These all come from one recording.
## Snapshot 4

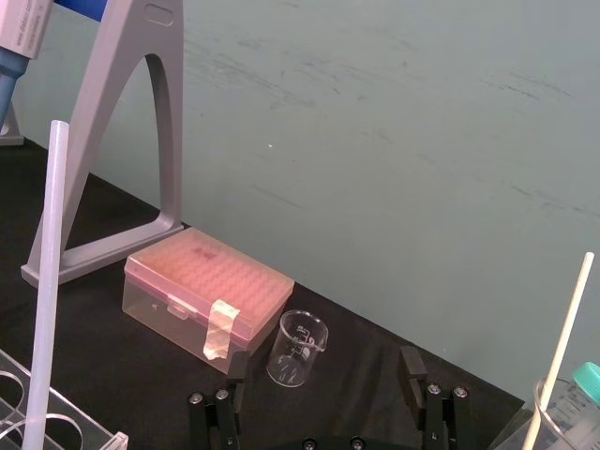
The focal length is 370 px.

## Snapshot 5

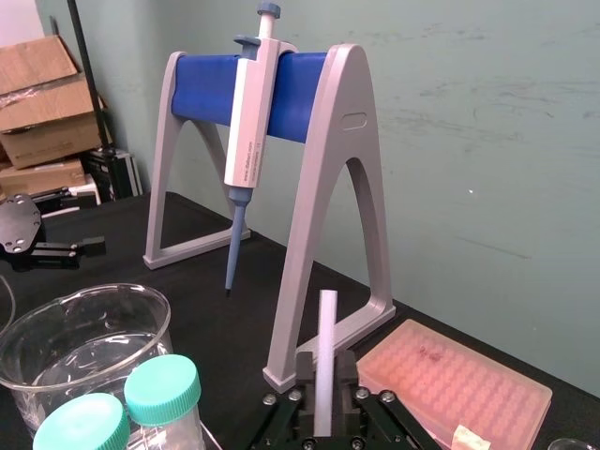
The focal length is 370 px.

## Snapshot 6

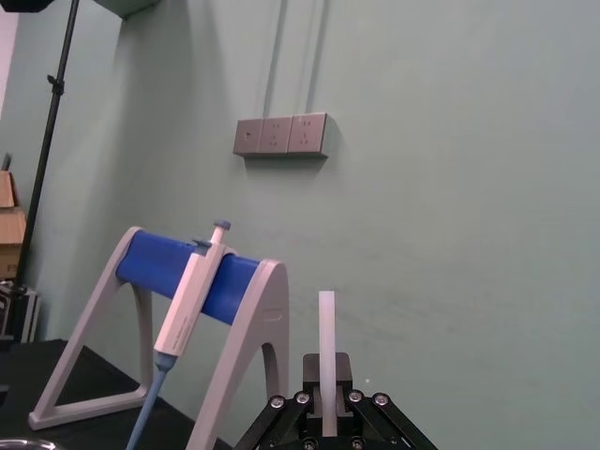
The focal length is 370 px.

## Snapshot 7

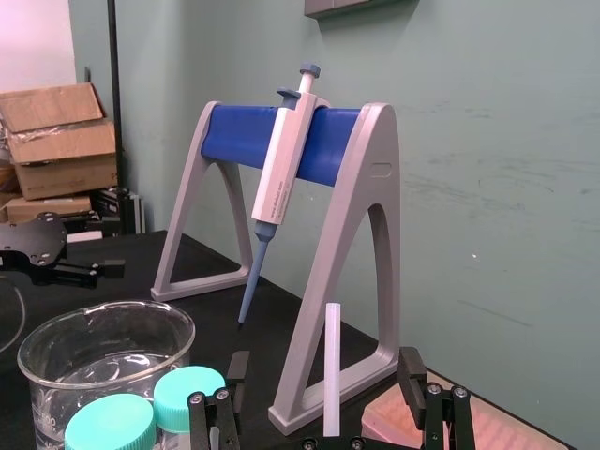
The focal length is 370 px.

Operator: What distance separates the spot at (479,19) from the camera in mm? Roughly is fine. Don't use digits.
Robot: five hundred eighty-four millimetres
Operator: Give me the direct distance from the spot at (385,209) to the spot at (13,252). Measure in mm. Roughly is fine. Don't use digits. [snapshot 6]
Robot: one thousand six hundred thirty-six millimetres
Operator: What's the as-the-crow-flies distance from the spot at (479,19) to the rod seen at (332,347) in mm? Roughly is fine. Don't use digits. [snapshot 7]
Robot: six hundred thirty-four millimetres
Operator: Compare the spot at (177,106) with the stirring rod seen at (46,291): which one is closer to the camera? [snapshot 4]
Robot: the stirring rod seen at (46,291)
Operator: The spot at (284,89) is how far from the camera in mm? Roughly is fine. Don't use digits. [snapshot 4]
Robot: six hundred fifty-three millimetres
